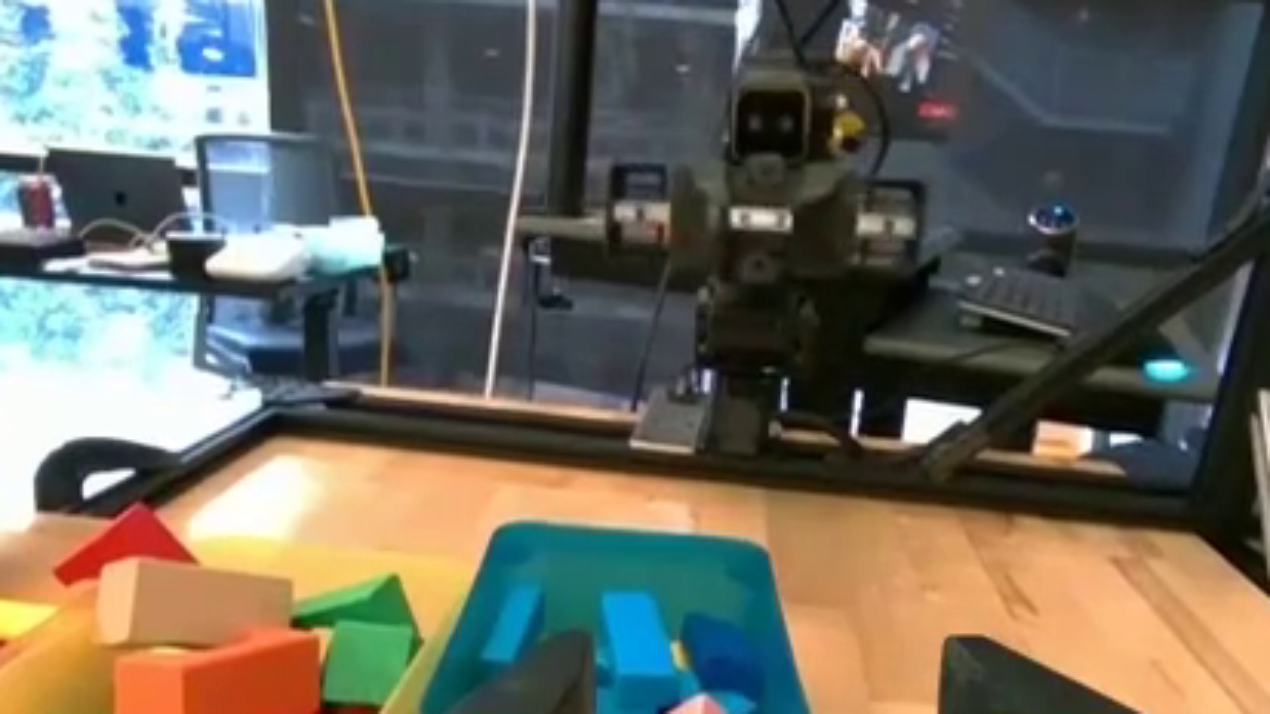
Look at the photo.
Operator: Which way should someone move the green block located at [370, 653] so it appears centred left-to-right in the photo, with the camera unchanged?
Robot: right
Operator: With the gripper camera view in mind, would the green block located at [370, 653] be narrower than 6 cm? (yes/no)
Robot: yes
